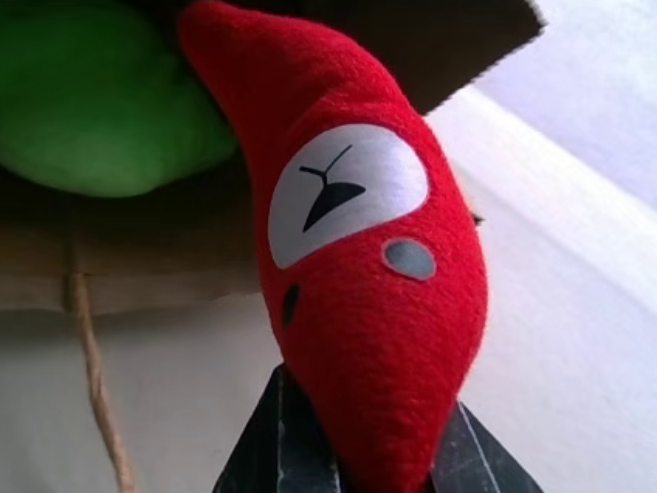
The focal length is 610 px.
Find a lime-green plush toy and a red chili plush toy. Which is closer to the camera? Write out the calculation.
Lime-green plush toy: at (62, 81), depth ≈ 15.9 cm
Red chili plush toy: at (368, 247), depth ≈ 7.2 cm
Compare the depths: 7.2 < 15.9
Answer: red chili plush toy
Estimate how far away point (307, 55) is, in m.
0.10
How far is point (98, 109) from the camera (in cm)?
15.9
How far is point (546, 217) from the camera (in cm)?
24.9
